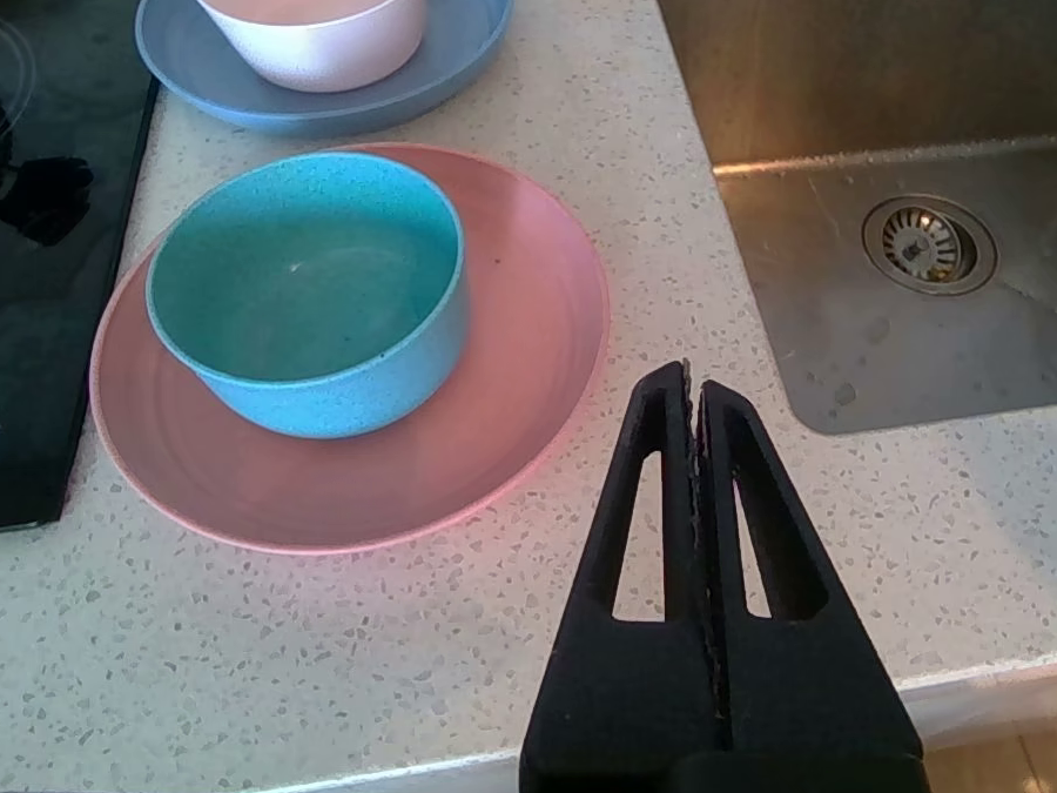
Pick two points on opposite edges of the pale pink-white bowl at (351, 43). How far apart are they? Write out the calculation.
Real span ~ 8.8 cm
Edges: (230, 43), (421, 43)
Span in pixels = 421 - 230 = 191 px
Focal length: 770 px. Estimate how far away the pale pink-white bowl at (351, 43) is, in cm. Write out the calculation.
Distance = focal length * real span / span in pixels = 770 * 8.8 / 191 = 35.5 cm
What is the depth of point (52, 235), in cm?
33.4
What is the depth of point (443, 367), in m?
0.273
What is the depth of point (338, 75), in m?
0.369
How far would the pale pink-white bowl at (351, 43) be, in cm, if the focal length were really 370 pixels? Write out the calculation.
Distance = focal length * real span / span in pixels = 370 * 8.8 / 191 = 17.0 cm
